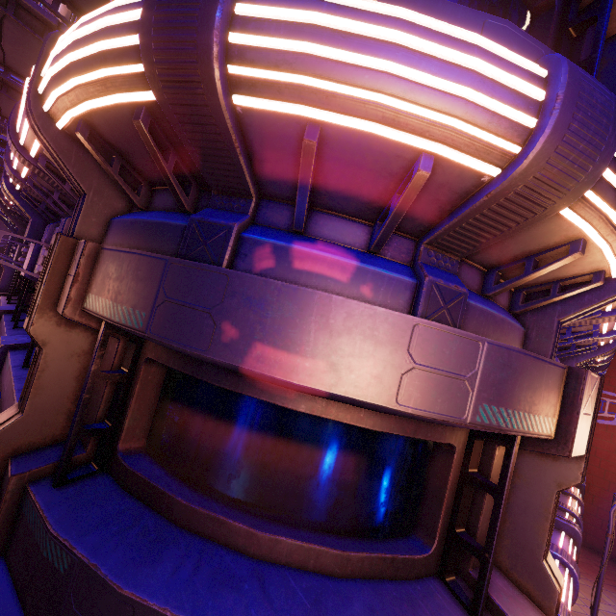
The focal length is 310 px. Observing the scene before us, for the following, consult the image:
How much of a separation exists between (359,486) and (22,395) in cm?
358

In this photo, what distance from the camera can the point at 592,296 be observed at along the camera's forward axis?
316cm

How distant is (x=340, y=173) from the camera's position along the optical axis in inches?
89.1

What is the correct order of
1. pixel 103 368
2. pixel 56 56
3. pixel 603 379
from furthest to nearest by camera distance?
pixel 103 368
pixel 603 379
pixel 56 56

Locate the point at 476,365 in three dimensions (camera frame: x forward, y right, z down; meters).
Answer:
(2.26, 1.24, 0.42)

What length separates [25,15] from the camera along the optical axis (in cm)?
698

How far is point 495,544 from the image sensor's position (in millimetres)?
2623

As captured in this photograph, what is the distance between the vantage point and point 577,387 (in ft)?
8.66

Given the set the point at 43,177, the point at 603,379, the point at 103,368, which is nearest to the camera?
the point at 603,379

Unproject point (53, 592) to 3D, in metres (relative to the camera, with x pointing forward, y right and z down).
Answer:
(2.34, -1.93, 2.16)

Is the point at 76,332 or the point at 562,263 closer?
the point at 562,263

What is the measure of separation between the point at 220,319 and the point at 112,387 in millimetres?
1977

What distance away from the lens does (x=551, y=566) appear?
2.96 m

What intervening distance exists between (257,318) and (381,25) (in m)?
1.87

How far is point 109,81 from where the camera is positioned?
2213mm

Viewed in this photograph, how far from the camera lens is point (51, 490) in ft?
9.29

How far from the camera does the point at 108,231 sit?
11.0ft

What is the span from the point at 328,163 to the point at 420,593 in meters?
3.61

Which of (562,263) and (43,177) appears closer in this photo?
(562,263)

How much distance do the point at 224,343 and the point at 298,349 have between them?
21.3 inches

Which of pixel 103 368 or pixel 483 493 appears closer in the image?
pixel 483 493

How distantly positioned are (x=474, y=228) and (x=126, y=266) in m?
2.87

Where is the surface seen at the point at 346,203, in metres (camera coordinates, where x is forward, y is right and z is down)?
(2.51, 0.32, -0.85)
